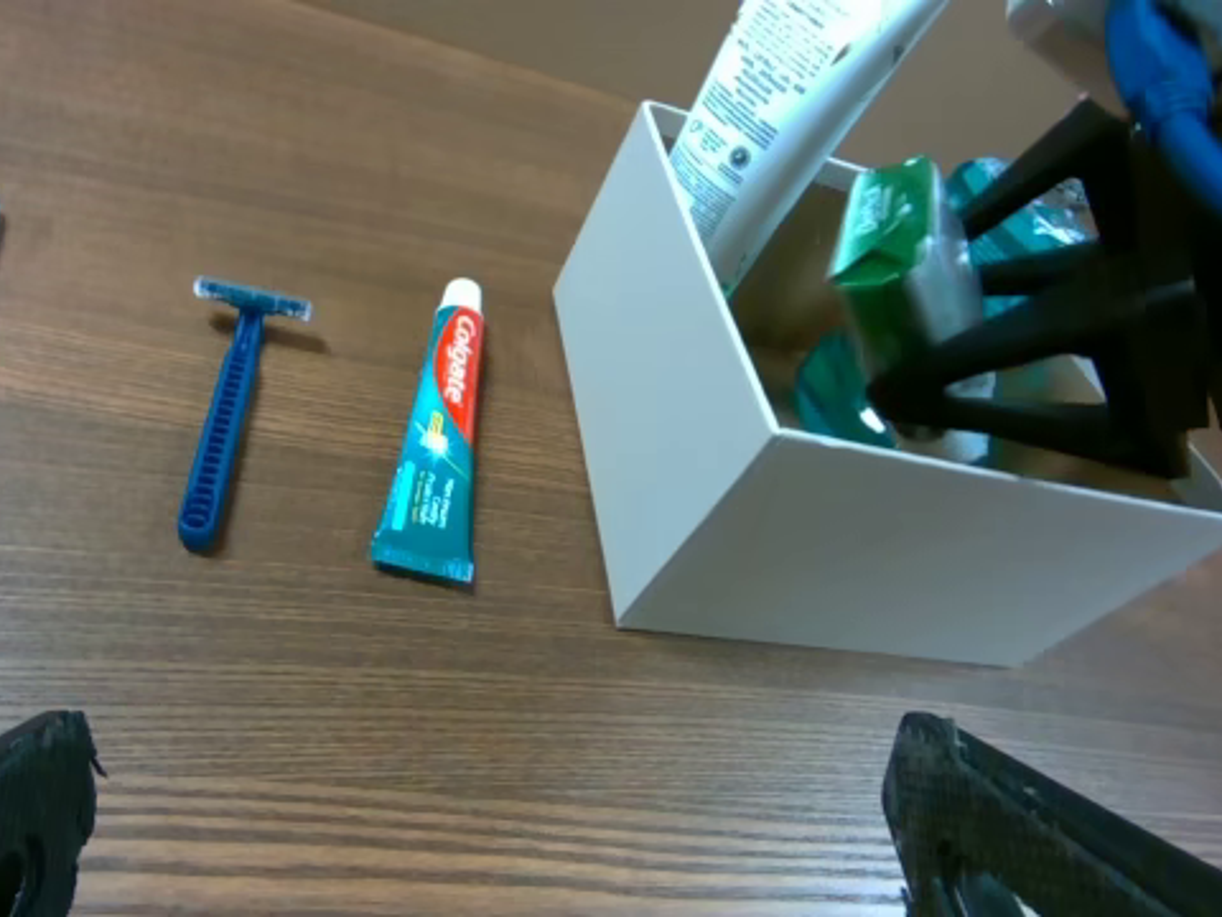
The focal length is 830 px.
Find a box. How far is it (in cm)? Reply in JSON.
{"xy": [790, 536], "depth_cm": 24.8}
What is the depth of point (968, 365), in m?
0.228
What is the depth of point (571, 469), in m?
0.330
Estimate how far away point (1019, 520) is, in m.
0.251
